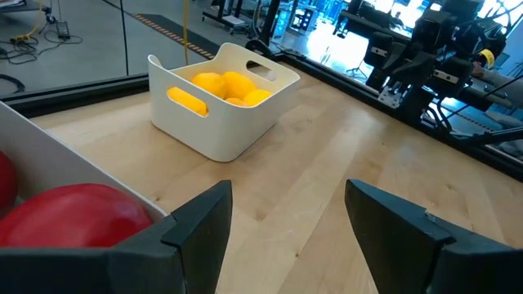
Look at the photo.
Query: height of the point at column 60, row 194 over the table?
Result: approx. 9.7 cm
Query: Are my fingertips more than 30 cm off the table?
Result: nope
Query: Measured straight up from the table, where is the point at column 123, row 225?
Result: approx. 9.5 cm
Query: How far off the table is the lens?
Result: approx. 19.9 cm
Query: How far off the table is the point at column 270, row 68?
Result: approx. 7.1 cm
